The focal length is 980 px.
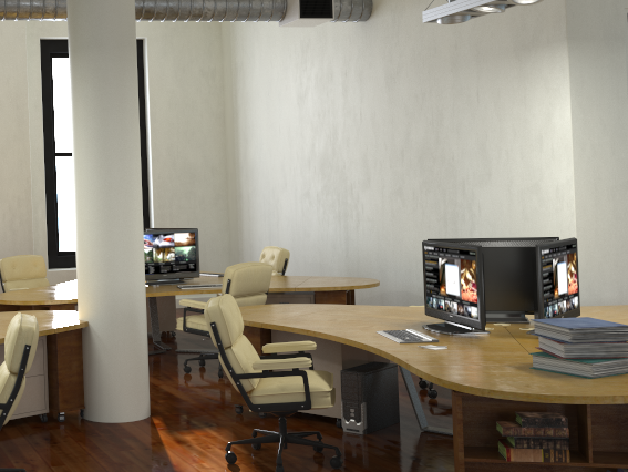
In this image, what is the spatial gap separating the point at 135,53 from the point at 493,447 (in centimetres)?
378

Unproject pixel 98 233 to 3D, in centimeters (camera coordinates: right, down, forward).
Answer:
(-155, -1, 711)

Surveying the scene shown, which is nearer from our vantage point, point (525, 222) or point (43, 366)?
point (43, 366)

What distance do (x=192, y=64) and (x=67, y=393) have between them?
813 centimetres

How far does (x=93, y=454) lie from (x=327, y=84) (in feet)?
21.8

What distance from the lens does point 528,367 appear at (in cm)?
539

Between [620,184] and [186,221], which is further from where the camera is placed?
[186,221]

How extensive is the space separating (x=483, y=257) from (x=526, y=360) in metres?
0.97

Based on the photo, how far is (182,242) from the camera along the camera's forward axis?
402 inches

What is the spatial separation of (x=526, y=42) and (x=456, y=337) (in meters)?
3.48

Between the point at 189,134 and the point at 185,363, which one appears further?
the point at 189,134

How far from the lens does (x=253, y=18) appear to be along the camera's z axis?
1042cm

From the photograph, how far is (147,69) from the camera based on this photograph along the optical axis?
554 inches

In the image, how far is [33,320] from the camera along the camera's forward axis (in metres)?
5.23

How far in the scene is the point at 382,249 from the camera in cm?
1108

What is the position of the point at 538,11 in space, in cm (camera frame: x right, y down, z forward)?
(178, -186, 878)

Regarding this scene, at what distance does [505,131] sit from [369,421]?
3.32 m

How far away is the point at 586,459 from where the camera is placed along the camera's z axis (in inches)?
200

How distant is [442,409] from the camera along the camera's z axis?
7.86 meters

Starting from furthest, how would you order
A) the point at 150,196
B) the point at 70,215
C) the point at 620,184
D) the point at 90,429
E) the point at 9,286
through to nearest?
the point at 70,215
the point at 150,196
the point at 9,286
the point at 620,184
the point at 90,429

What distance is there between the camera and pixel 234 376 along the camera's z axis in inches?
234

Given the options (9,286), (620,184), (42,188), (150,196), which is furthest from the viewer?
(150,196)

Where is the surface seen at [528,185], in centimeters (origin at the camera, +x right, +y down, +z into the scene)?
(173, -44, 903)
